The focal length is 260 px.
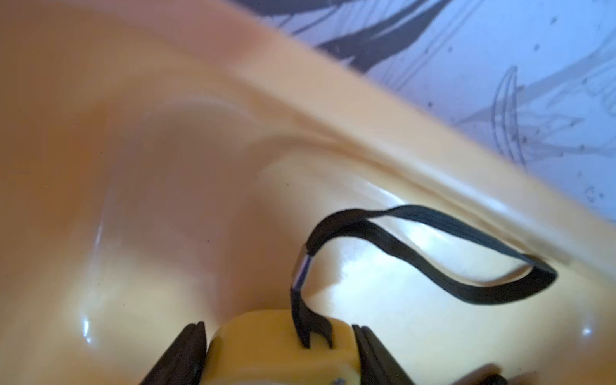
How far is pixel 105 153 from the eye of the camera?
8.6 centimetres

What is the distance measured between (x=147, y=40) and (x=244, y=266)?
0.082 metres

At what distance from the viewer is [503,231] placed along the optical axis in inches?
4.31

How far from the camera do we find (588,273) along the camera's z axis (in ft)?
0.393

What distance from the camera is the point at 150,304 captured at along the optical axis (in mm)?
107

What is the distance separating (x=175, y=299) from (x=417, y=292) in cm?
10.3

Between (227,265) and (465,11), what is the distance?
114 mm

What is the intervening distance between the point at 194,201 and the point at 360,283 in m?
0.074

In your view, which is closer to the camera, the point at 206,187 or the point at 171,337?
the point at 206,187

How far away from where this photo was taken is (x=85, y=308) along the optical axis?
0.345 ft

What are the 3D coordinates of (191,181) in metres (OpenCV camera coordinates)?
(-0.043, -0.004, 0.091)

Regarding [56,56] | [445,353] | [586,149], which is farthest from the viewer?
[445,353]

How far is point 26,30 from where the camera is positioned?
7.2cm

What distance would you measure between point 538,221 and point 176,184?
13.7cm

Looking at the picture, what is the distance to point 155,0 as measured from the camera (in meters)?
0.074

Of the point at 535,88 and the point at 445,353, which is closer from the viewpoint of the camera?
the point at 535,88

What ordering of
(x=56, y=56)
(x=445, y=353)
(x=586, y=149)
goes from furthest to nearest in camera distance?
(x=445, y=353)
(x=586, y=149)
(x=56, y=56)

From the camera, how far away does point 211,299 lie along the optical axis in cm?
10.9

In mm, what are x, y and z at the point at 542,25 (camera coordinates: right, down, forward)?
(70, -47, 86)

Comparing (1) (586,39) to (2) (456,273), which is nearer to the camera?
(1) (586,39)

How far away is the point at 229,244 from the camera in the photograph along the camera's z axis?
10.1cm

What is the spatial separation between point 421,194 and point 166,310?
114 millimetres

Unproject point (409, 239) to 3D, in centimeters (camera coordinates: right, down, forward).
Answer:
(3.9, 1.7, 10.7)
